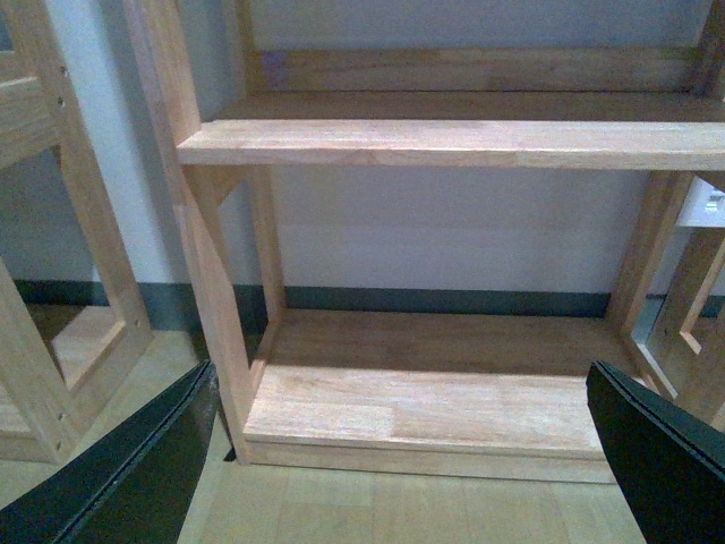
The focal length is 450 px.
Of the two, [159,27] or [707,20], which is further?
[707,20]

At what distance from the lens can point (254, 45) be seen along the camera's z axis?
620mm

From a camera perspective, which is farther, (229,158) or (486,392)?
(486,392)

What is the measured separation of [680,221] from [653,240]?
4.6 cm

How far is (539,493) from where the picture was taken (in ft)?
2.062

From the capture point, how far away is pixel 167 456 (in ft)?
0.258

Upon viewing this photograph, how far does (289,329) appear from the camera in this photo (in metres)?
0.818

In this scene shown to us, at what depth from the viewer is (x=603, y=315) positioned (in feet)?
2.773

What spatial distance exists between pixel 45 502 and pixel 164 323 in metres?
0.932

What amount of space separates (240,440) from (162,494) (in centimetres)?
61.6

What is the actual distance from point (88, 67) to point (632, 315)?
0.953 metres

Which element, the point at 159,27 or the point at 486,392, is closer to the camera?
the point at 159,27

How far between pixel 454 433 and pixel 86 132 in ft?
2.314

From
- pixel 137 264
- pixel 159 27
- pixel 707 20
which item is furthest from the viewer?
pixel 137 264

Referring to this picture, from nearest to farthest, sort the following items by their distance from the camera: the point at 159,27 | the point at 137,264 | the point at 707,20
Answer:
the point at 159,27, the point at 707,20, the point at 137,264

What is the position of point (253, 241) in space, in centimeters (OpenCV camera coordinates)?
(-19.0, -6.0, 78.3)

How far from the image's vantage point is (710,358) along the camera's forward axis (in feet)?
1.818

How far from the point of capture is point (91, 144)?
27.21 inches

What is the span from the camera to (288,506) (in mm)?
620

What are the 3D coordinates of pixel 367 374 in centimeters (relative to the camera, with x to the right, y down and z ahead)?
(0.8, 15.8, 73.0)

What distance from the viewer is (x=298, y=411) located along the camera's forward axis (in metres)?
0.671

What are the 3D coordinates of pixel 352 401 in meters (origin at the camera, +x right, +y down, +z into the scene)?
(-0.015, 0.190, 0.685)
